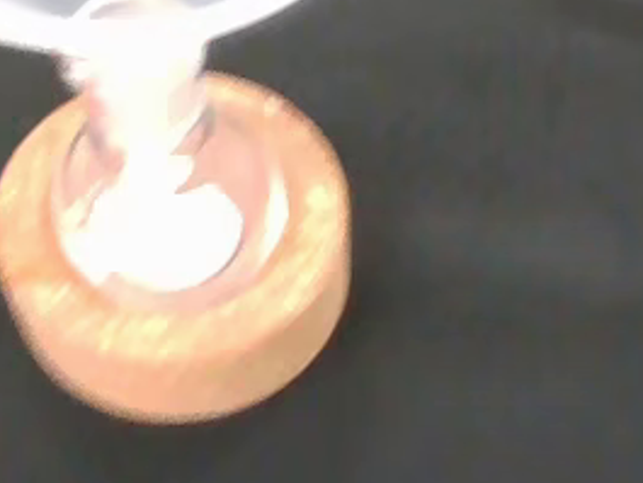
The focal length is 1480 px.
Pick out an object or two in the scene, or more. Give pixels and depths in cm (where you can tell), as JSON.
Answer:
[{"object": "cork ring", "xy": [173, 285]}, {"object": "flask", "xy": [158, 200], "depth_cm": 32.1}]

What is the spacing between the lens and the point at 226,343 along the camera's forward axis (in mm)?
323

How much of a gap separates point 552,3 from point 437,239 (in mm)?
83

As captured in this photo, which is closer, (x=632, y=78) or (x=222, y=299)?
(x=222, y=299)

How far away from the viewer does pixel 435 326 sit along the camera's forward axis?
1.169 feet

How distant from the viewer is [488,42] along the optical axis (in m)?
0.401

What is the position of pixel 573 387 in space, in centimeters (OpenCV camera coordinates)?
(6.0, 3.5, 34.8)

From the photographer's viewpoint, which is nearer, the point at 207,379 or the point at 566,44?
the point at 207,379

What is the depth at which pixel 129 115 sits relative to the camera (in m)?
0.296

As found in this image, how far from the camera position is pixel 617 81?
394mm

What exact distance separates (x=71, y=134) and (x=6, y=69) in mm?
57

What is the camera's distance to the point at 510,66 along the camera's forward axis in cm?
39.7

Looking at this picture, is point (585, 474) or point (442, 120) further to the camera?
point (442, 120)

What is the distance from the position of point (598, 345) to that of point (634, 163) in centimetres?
5.5

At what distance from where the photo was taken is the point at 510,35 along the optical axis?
402 mm

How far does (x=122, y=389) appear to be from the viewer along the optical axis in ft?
1.092

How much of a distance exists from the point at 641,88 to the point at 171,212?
0.141 metres

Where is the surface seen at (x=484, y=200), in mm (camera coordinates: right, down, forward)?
(41, -11, 375)
